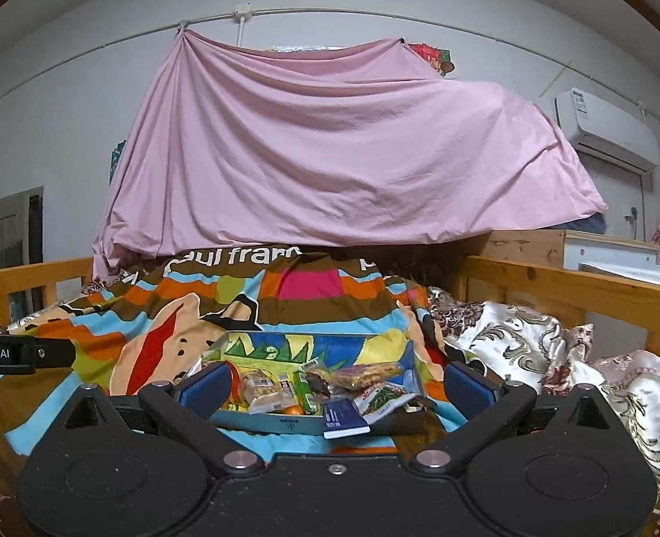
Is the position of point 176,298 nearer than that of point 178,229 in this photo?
Yes

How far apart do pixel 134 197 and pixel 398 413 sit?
1.018 metres

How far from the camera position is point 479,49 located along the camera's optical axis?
1184 millimetres

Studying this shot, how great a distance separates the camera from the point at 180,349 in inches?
21.26

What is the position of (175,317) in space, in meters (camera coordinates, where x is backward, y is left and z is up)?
(-0.614, 0.315, -0.096)

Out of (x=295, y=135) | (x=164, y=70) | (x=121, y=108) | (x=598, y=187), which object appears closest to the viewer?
(x=295, y=135)

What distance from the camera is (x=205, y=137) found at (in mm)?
1018

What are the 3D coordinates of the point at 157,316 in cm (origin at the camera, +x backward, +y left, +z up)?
(-62.3, 36.6, -9.8)

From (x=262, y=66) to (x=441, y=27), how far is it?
875 millimetres

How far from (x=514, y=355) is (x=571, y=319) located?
128 millimetres

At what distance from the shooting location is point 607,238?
48.4cm

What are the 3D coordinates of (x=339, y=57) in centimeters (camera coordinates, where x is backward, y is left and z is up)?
(-112.4, -3.4, 84.6)

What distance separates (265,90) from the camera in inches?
37.28

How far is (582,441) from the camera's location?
48 millimetres

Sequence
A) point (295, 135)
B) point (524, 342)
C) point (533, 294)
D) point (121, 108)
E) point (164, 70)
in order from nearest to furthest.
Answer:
point (524, 342) < point (533, 294) < point (295, 135) < point (164, 70) < point (121, 108)

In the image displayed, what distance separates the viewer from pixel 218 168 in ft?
3.252

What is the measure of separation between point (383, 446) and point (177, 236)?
882mm

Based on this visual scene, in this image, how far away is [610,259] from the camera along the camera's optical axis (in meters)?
0.480

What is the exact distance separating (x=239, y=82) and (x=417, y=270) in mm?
881

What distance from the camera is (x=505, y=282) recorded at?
0.633 m

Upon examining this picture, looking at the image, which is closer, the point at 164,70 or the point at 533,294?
the point at 533,294

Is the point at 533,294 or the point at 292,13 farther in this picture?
the point at 292,13

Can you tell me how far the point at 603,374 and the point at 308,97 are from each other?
990mm
